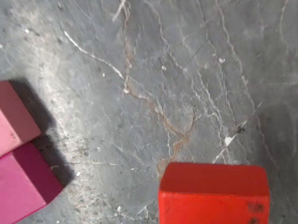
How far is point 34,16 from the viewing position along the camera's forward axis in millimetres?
143

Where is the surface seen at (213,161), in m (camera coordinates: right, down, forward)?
(0.034, 0.024, 0.139)

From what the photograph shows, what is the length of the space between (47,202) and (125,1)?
0.097 metres

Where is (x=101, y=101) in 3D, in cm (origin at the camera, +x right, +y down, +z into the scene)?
(-2.1, -0.5, 14.5)

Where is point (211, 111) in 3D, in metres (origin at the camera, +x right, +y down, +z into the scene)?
(0.032, 0.000, 0.134)

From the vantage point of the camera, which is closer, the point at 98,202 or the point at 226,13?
the point at 226,13

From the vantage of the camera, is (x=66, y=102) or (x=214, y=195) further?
(x=66, y=102)

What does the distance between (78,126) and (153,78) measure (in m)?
0.045

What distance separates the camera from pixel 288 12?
4.54 inches

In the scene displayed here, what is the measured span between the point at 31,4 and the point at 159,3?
0.193 feet

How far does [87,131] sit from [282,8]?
0.111m

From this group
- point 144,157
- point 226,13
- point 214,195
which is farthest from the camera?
point 144,157

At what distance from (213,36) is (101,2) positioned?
0.176 feet

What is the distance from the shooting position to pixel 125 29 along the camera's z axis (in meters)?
0.135

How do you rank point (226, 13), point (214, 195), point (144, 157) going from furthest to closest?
point (144, 157), point (226, 13), point (214, 195)

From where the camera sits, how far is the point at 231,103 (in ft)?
0.428

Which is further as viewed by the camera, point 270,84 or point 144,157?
point 144,157

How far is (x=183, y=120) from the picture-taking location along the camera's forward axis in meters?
0.138

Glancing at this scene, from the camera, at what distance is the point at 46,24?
0.142 m

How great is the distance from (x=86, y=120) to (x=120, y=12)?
53mm

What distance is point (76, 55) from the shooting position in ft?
0.468

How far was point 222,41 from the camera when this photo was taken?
0.125 m

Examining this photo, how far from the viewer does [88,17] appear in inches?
5.40
